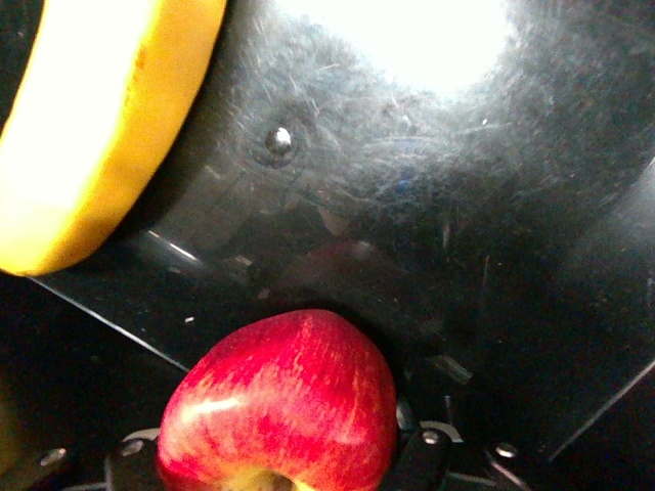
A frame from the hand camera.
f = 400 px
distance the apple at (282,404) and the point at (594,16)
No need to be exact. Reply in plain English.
Close to 133 millimeters.
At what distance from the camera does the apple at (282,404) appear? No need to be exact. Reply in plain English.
I'd estimate 92 millimeters.
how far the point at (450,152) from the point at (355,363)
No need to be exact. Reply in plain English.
That's roughly 72 millimeters.
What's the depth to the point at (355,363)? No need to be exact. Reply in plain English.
Estimated at 107 millimeters.
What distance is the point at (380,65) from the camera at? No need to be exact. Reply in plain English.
123 millimeters or so.
